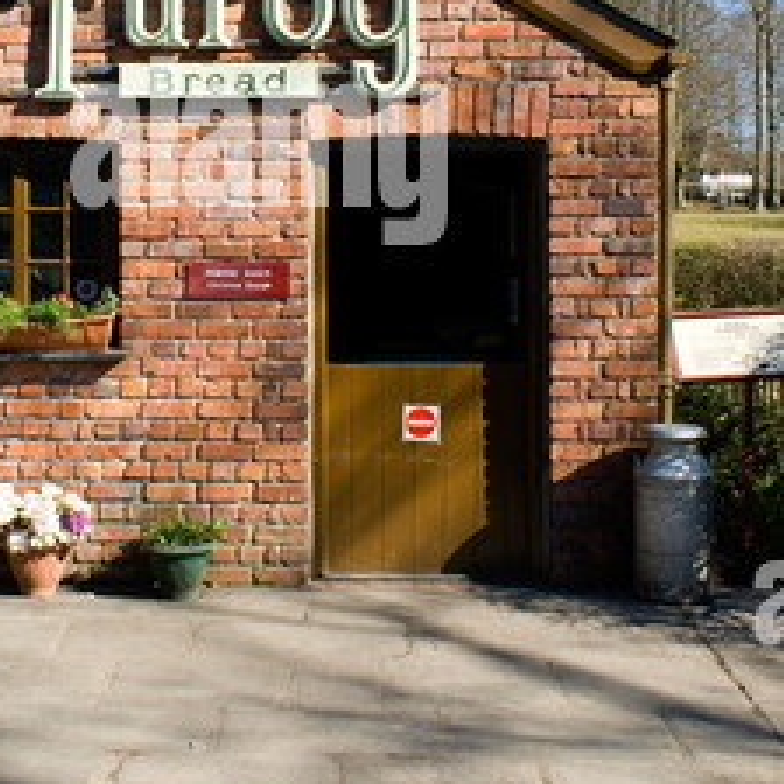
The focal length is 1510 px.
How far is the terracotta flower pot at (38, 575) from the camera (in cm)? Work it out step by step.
Endpoints: (6, 560), (71, 560)
True span: about 35.8 cm
Apparent span = 71 - 6 = 65 px
Depth = focal length * true span / apparent span = 1510 * 35.8 / 65 = 831.7 cm
